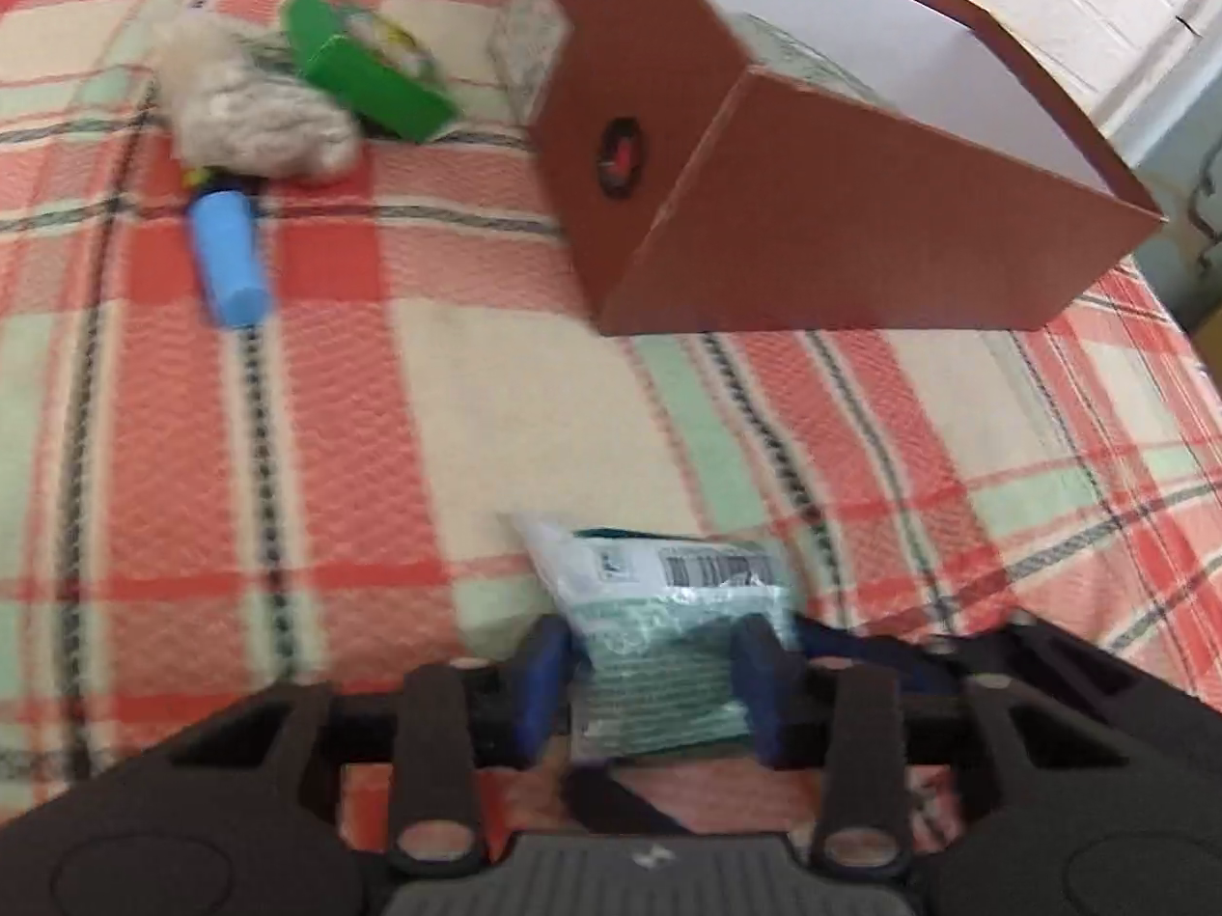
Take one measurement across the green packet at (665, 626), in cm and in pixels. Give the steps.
Real size ≈ 4.5 cm
Edge pixels: (651, 535), (684, 746)
Size in the image = √((684 - 651)² + (746 - 535)²) = 214 px
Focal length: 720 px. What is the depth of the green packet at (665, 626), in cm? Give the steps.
Depth = focal length · real size / size in the image = 720 · 4.5 / 214 = 15.1 cm
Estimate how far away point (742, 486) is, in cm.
21.0
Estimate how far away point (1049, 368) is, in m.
0.346
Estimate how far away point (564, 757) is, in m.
0.142
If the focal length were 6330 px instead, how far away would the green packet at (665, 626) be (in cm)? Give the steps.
Depth = focal length · real size / size in the image = 6330 · 4.5 / 214 = 133.1 cm
